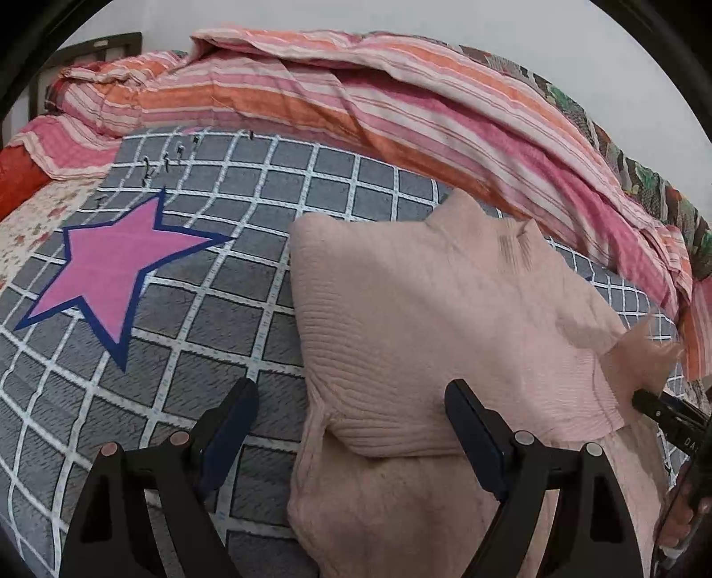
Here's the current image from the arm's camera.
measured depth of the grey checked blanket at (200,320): 13.1 cm.
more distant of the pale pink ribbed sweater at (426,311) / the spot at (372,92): The spot at (372,92).
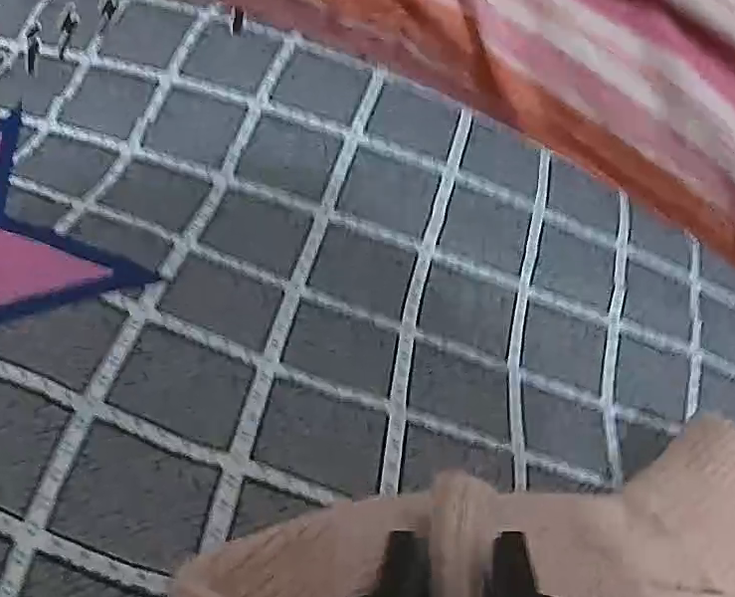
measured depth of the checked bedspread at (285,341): 19.2 cm.
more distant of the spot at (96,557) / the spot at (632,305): The spot at (632,305).
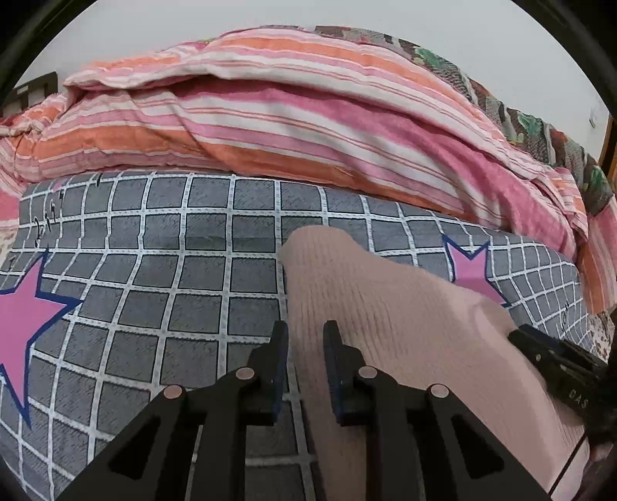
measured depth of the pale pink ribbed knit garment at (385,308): 14.0 cm.
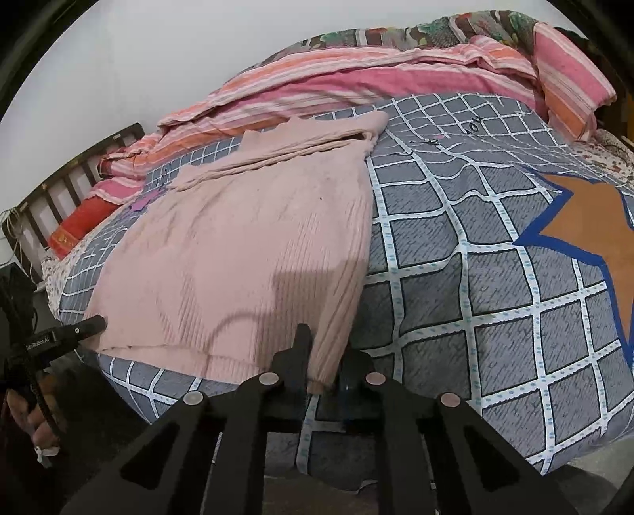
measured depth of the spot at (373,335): 11.1 cm.
